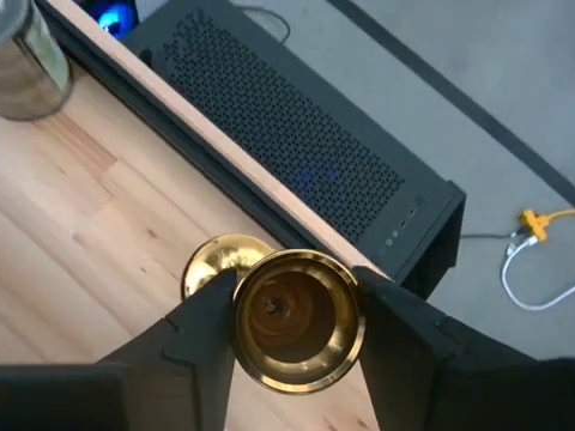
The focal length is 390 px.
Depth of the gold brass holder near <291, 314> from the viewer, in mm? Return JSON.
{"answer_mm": 100}

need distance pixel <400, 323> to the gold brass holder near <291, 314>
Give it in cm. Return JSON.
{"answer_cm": 3.3}

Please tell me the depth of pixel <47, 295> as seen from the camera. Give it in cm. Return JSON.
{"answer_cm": 28.1}

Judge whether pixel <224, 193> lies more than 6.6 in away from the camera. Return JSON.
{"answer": true}

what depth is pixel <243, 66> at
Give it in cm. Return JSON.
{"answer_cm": 54.7}

